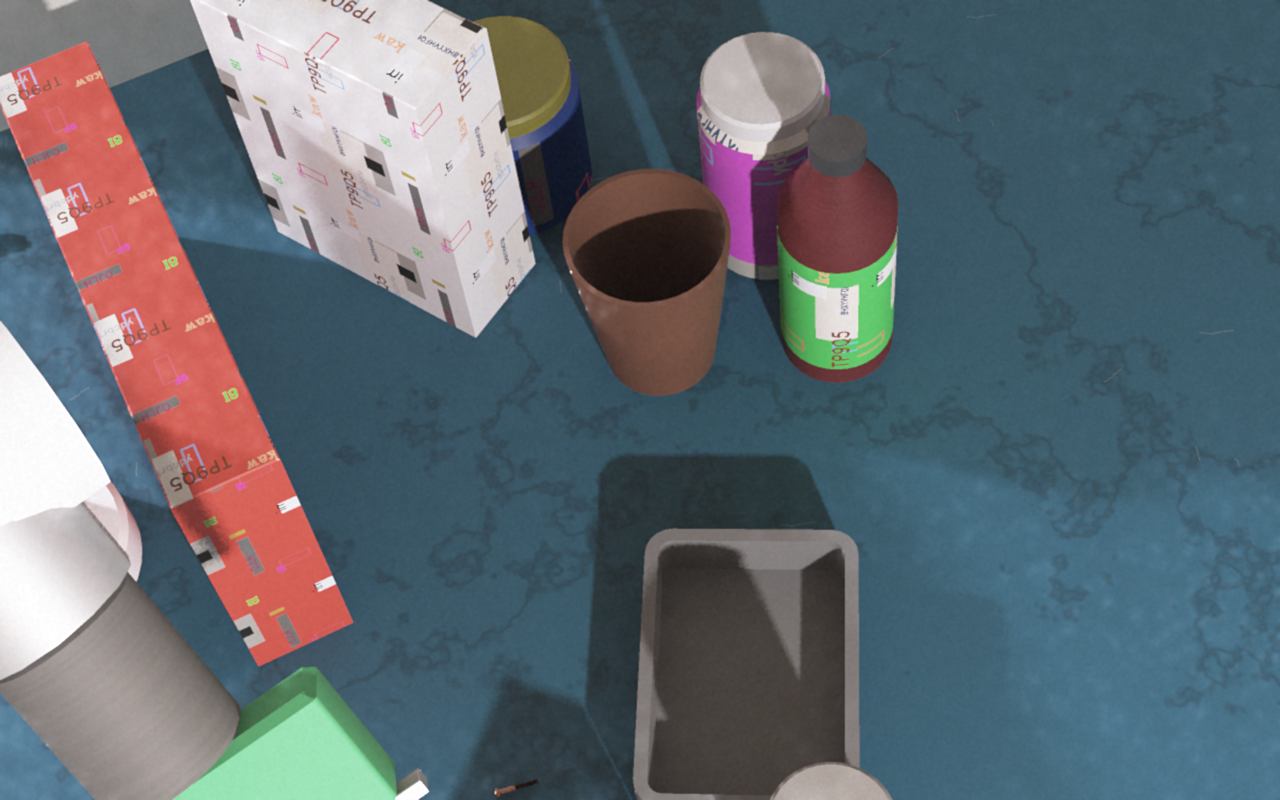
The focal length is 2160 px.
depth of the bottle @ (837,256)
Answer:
Roughly 112.9cm
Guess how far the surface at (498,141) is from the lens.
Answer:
Roughly 118.2cm
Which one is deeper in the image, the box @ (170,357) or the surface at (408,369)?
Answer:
The surface at (408,369)
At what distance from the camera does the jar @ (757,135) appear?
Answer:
Roughly 115.8cm
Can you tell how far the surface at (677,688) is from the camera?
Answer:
Roughly 114.5cm
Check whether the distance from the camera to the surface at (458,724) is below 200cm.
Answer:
Yes
